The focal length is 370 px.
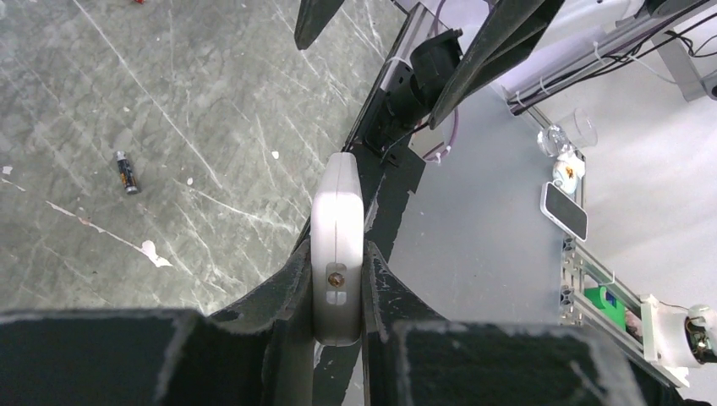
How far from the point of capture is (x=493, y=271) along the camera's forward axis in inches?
23.84

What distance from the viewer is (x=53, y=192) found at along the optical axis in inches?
12.47

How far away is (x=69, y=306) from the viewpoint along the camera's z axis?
0.986 feet

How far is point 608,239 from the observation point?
142.2cm

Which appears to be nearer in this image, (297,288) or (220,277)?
(297,288)

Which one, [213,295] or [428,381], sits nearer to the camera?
[428,381]

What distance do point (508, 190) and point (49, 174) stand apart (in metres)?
0.679

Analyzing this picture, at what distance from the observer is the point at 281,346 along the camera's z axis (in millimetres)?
59

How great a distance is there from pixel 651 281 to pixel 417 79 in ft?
5.381

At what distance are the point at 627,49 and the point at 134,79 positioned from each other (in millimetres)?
768

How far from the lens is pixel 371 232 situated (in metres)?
0.487

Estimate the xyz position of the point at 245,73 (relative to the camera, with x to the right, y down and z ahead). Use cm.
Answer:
(-14.1, -16.7, 45.9)

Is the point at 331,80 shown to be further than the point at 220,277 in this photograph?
Yes

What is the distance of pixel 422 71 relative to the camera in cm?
47.0

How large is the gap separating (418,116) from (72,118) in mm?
419

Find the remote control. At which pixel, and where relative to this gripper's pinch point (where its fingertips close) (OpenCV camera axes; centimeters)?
[336,222], offset (0.0, -1.2, -3.9)

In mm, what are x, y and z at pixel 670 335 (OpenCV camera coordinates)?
(651, 271, 751)

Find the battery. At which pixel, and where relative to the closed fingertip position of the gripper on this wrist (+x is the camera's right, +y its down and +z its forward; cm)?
[128,172], offset (-21.3, -4.9, 19.6)

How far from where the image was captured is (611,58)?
2.131 ft
